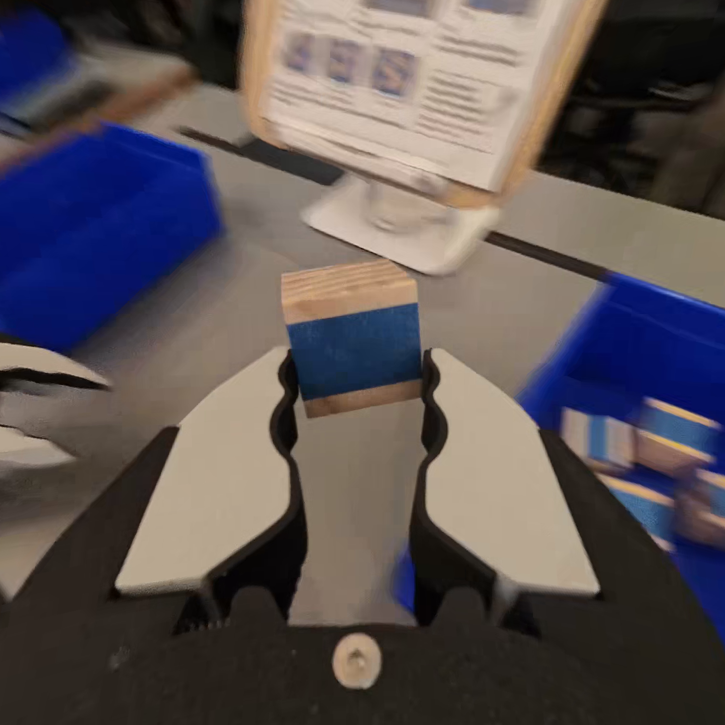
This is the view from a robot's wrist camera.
Q: Give me the depth of the point at column 135, row 249. Answer in meters. Number only.
A: 0.468
Q: For the point at column 210, row 286 and the point at column 480, row 152, how much farther from the camera is the first (meters)? Number only.
A: 0.154
Q: How far back from the lens is the point at column 631, row 303 (meters)? Number only.
A: 0.327
Q: Tell me: the point at column 413, row 5 or the point at column 256, row 247, which is nearer the camera?
A: point at column 413, row 5
